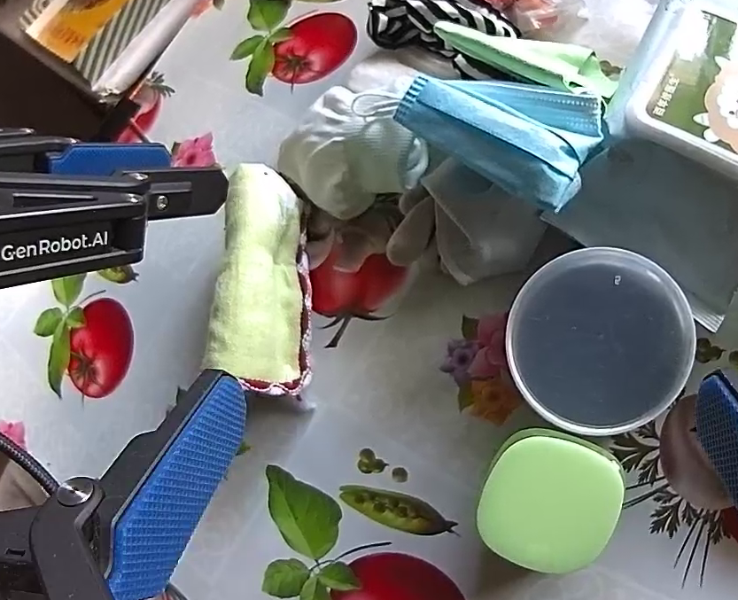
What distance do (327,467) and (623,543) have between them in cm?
14.3

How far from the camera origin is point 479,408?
9.75 inches

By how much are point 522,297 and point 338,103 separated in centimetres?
15.0

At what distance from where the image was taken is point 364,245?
0.956 feet

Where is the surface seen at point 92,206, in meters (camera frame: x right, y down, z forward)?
(-0.076, -0.022, 0.134)

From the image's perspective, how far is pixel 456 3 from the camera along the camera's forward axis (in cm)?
27.2

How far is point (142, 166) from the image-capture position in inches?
8.78

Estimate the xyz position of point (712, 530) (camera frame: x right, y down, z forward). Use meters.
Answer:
(0.146, 0.111, 0.194)

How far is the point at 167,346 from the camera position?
31.6 cm

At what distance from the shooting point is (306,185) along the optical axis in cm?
29.2

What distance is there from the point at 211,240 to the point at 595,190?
225 millimetres

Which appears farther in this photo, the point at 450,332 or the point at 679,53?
the point at 450,332

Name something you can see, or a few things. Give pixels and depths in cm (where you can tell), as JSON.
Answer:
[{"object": "clear lidded tub", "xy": [599, 338]}, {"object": "wipes pack", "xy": [718, 85], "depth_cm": 18.4}, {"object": "green case", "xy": [550, 502], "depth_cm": 17.1}]

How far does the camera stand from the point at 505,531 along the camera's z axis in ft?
0.567

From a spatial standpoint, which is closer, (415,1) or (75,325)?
(415,1)

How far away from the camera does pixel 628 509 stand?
0.211m

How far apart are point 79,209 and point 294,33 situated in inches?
11.42

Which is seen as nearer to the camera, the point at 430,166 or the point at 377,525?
the point at 377,525
